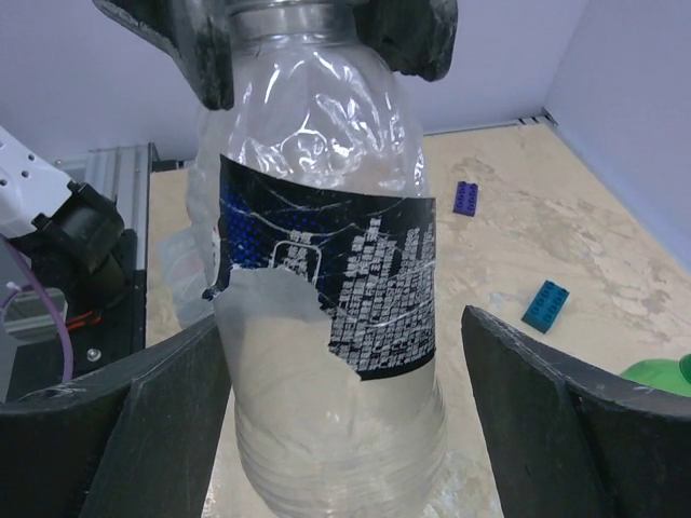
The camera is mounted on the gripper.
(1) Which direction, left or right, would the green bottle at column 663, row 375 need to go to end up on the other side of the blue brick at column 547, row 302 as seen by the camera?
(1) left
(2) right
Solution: (1) left
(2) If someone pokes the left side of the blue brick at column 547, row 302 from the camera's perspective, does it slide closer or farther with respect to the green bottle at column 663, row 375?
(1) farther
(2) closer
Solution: (2) closer
